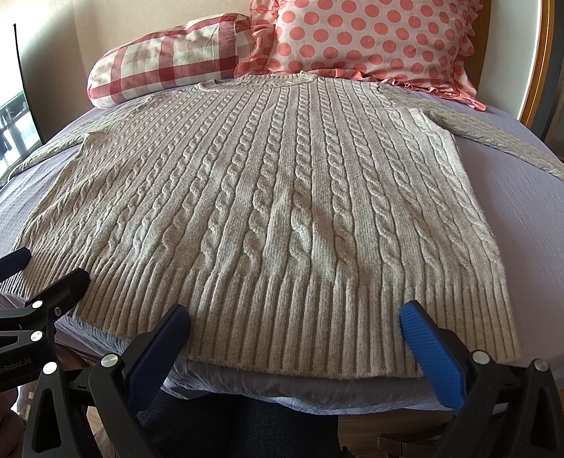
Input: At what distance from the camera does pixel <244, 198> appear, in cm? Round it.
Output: About 17 cm.
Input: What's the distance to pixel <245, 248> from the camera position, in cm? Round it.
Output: About 14 cm.
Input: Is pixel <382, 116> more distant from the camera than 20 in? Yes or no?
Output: No.
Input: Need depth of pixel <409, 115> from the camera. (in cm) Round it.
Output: About 27 cm.
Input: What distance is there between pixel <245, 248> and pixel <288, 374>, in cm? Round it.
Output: About 7 cm.
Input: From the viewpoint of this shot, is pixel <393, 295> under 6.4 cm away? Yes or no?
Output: No.
